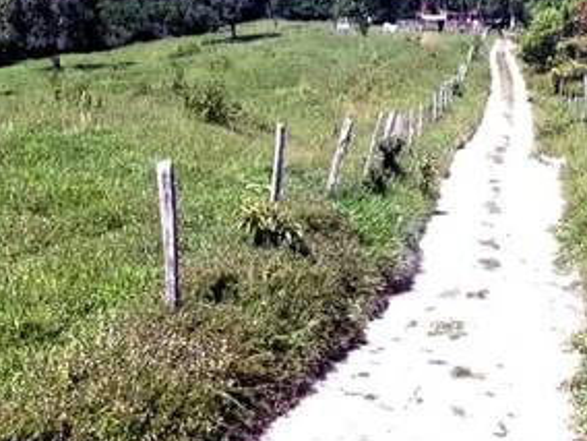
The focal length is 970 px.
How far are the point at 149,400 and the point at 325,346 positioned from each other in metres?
3.51

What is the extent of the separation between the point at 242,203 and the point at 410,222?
4.38 m

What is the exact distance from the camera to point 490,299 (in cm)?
1451

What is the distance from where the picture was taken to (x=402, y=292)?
14.8 m

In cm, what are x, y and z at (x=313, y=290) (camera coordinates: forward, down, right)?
(1194, 88, 25)

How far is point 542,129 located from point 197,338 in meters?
28.0

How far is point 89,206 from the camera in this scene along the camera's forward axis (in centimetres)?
1561

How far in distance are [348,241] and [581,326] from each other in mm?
3715

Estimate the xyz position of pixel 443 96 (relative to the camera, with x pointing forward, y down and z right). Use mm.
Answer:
(41611, -5260, 6412)

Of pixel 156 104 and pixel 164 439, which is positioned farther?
pixel 156 104

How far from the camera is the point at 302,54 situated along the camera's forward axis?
68.8 m

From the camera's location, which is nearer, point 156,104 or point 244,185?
point 244,185

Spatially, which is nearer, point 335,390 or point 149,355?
point 149,355

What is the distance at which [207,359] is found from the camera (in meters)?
9.33

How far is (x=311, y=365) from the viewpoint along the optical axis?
11.0m

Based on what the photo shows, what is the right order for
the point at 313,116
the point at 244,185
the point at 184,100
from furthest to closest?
the point at 313,116, the point at 184,100, the point at 244,185

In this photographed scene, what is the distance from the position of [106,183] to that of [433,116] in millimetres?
20843

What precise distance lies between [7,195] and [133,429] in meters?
8.81

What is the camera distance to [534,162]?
2854cm

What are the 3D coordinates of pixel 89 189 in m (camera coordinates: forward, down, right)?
(16.53, -0.51, -3.43)

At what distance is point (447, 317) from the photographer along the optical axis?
1356 centimetres

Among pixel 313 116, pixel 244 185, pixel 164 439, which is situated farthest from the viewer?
pixel 313 116

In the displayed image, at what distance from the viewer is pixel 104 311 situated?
1069cm
